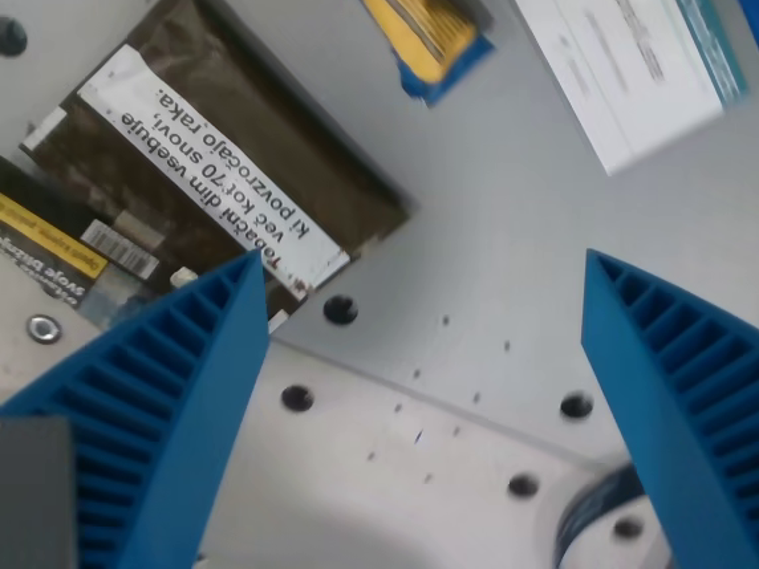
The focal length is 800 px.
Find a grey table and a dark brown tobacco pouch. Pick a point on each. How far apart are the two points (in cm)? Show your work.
Grey table: at (531, 264), depth: about 40.5 cm
Dark brown tobacco pouch: at (226, 185), depth: about 38.5 cm
Difference in the image plane: about 15.4 cm
Depth difference = 40.5 - 38.5 = 2.0 cm
Distance = sqrt(difference in the image plane^2 + depth difference^2) = sqrt(15.4^2 + 2.0^2) = 15.5 cm
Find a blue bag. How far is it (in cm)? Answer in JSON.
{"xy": [412, 15], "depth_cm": 32.4}
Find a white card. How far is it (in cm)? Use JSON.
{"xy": [630, 44], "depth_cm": 35.9}
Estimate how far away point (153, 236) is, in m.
0.38
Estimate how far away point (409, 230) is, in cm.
39.8
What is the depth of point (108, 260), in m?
0.38
